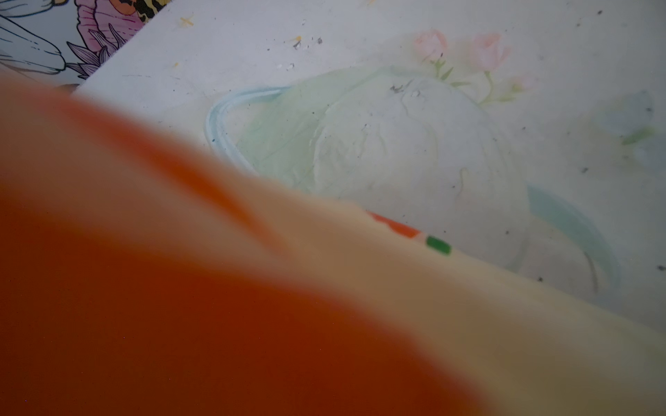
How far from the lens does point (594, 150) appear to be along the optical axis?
12.8cm

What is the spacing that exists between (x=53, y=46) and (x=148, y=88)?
0.165 metres

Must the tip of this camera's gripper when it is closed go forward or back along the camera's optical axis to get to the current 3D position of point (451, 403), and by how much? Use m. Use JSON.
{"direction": "back", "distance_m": 0.028}

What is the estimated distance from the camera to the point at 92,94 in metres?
0.244

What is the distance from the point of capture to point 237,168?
0.580ft

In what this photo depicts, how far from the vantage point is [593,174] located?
0.409 ft

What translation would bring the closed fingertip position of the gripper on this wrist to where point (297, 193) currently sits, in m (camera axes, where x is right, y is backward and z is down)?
(-0.019, -0.064, -0.067)

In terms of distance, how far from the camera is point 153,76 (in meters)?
0.230

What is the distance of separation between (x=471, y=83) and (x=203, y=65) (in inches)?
8.91

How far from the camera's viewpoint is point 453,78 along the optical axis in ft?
0.518

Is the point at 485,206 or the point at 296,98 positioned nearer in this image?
the point at 485,206

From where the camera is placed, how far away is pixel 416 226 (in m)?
0.137

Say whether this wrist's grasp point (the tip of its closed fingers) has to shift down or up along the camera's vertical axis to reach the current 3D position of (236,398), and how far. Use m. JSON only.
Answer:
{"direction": "down", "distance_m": 0.027}

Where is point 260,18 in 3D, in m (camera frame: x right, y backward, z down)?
(-0.061, -0.218, -0.177)

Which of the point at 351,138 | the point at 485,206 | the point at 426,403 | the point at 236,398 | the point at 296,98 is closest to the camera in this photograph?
the point at 426,403

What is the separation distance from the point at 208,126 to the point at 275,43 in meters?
0.091

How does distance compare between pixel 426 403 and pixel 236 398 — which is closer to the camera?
pixel 426 403

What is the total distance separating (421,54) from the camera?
169 mm

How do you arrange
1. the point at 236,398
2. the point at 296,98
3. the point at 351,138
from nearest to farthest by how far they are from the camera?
1. the point at 236,398
2. the point at 351,138
3. the point at 296,98

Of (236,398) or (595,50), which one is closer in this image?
(236,398)

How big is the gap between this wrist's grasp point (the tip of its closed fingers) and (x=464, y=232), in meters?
0.097

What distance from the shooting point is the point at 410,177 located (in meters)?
0.146

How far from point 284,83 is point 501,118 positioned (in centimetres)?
15.6

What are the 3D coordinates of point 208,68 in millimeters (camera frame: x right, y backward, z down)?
(-108, -215, -132)

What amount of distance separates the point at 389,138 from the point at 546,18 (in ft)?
0.416

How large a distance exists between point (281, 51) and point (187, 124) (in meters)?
0.100

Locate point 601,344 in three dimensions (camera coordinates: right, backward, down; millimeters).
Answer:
(122, -103, 51)
